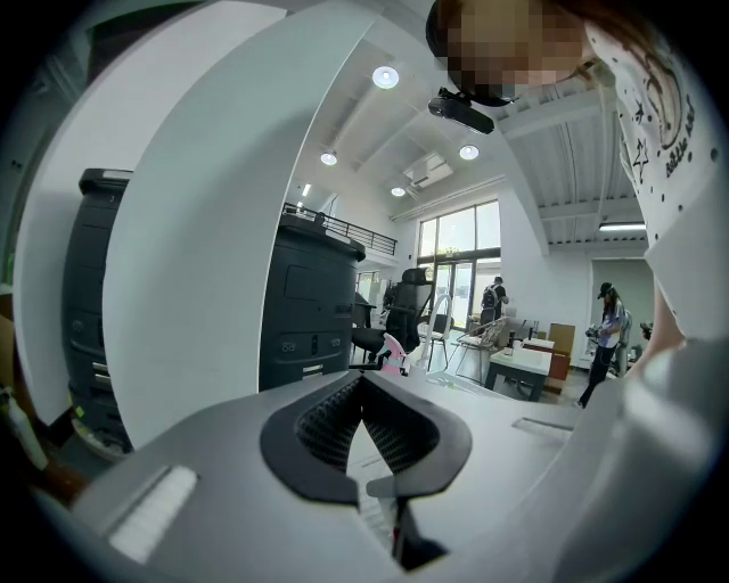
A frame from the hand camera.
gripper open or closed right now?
Open, with a gap between the jaws

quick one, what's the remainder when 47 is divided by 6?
The remainder is 5, since 6 times 7 is 42.

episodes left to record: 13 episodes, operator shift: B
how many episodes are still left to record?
13 episodes

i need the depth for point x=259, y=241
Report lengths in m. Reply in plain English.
Around 0.17 metres.

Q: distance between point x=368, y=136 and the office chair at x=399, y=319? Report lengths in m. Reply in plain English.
Just about 5.38 metres.

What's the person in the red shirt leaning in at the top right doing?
Their shirt is white with black markings, not red; they're leaning in near the camera.

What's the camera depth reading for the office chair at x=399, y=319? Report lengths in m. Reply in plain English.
That's 1.41 metres.

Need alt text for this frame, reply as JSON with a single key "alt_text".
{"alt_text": "Fisheye view past a black gripper into a bright, high-ceilinged room with dark storage bins, chairs, tables and a few people"}

